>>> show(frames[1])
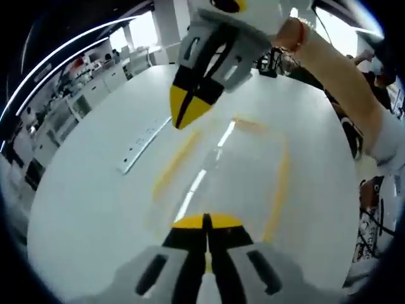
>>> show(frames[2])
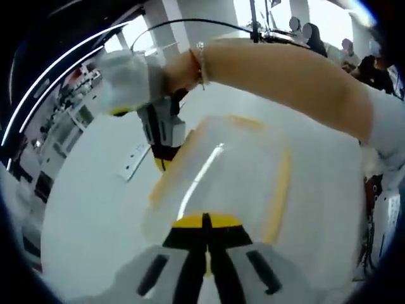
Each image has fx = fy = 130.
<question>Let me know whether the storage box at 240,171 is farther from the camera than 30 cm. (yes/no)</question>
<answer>No</answer>
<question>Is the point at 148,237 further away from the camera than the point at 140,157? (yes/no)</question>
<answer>No</answer>
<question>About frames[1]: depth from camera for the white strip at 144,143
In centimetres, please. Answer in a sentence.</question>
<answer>Measured from the camera, the white strip at 144,143 is 30.6 cm away.</answer>
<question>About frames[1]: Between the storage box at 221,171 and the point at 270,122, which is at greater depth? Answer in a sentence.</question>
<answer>As for the storage box at 221,171 and the point at 270,122, the farther away is the point at 270,122.</answer>
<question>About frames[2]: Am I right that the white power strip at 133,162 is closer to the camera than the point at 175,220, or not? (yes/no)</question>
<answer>No</answer>
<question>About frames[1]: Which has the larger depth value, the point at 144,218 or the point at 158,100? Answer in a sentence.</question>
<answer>As for the point at 144,218 and the point at 158,100, the farther away is the point at 158,100.</answer>
